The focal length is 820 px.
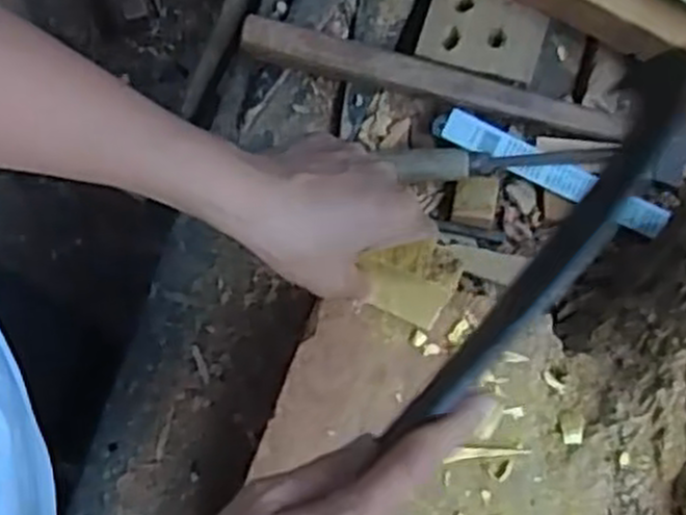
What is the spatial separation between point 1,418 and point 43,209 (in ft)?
3.29

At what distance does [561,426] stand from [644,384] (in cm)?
6.6

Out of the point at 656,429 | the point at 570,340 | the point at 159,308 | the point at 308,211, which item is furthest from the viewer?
the point at 159,308

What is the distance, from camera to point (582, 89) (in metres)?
0.72

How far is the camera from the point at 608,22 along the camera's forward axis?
680mm

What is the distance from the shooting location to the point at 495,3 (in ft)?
2.32

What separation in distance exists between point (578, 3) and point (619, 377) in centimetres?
31.4

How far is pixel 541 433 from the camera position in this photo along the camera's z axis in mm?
510

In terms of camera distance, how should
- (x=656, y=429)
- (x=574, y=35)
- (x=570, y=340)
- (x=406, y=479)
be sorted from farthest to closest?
(x=574, y=35) > (x=570, y=340) > (x=656, y=429) > (x=406, y=479)

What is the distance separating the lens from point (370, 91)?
70.4cm

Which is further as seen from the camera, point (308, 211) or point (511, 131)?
point (511, 131)

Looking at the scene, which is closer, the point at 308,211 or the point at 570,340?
the point at 308,211

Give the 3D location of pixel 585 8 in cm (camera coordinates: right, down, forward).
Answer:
(20.0, -20.4, 67.9)

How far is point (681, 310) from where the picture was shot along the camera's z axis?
557 mm

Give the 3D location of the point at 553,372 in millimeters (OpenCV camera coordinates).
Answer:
(135, 74, 532)

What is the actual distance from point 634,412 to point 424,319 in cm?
14.9

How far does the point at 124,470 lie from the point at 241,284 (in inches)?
6.74

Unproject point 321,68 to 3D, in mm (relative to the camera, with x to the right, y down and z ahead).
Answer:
(-18, -159, 690)

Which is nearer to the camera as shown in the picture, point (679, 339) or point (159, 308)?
point (679, 339)

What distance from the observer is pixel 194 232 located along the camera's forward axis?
68.7 cm

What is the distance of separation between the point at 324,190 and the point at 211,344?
0.30 meters

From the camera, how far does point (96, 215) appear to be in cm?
132.8

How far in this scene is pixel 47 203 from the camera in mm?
1318
